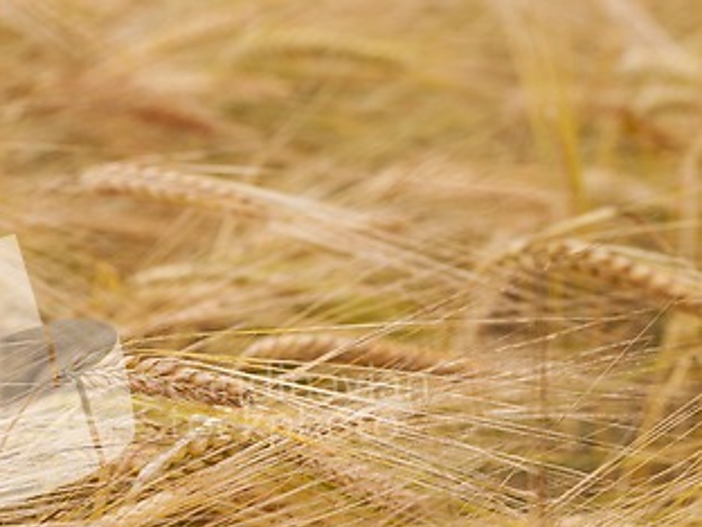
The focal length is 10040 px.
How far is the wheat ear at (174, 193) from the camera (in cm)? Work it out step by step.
Endpoints: (80, 175), (269, 204)
Real size ≈ 6.0 cm
Apparent size = sqrt((269 - 80)^2 + (204 - 175)^2) = 191 px
Depth = focal length * real size / apparent size = 10040 * 6.0 / 191 = 315.4 cm
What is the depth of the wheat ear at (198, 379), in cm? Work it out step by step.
Endpoints: (128, 371), (253, 392)
Real size ≈ 3.7 cm
Apparent size = sqrt((253 - 128)^2 + (392 - 371)^2) = 127 px
Depth = focal length * real size / apparent size = 10040 * 3.7 / 127 = 292.5 cm
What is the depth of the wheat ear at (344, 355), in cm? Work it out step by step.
Endpoints: (249, 346), (470, 365)
Real size ≈ 6.6 cm
Apparent size = sqrt((470 - 249)^2 + (365 - 346)^2) = 222 px
Depth = focal length * real size / apparent size = 10040 * 6.6 / 222 = 298.5 cm
